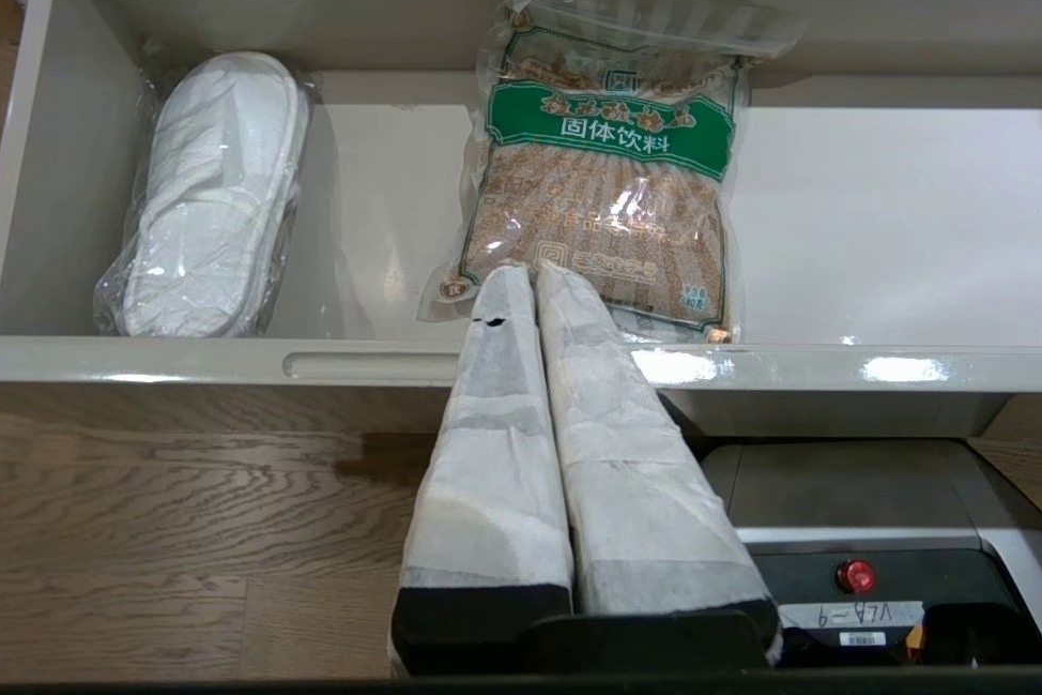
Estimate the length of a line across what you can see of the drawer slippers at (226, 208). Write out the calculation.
True size ~ 11.0 cm
Endpoints: (145, 181), (289, 229)
Size in the image = sqrt((289 - 145)**2 + (229 - 181)**2) = 152 px
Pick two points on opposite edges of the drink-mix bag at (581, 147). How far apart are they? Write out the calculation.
True size ~ 18.8 cm
Endpoints: (482, 125), (722, 180)
Size in the image = sqrt((722 - 482)**2 + (180 - 125)**2) = 246 px
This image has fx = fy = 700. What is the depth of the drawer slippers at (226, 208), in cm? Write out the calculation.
Depth = focal length * true size / size in the image = 700 * 11.0 / 152 = 50.7 cm
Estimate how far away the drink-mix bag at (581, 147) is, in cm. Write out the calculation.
Depth = focal length * true size / size in the image = 700 * 18.8 / 246 = 53.5 cm
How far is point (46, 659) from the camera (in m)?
0.836
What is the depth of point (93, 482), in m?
0.889
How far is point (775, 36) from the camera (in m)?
0.529
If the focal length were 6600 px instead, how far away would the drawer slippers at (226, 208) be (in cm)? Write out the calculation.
Depth = focal length * true size / size in the image = 6600 * 11.0 / 152 = 477.6 cm
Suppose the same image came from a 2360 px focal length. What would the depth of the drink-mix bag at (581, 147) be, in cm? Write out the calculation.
Depth = focal length * true size / size in the image = 2360 * 18.8 / 246 = 180.4 cm
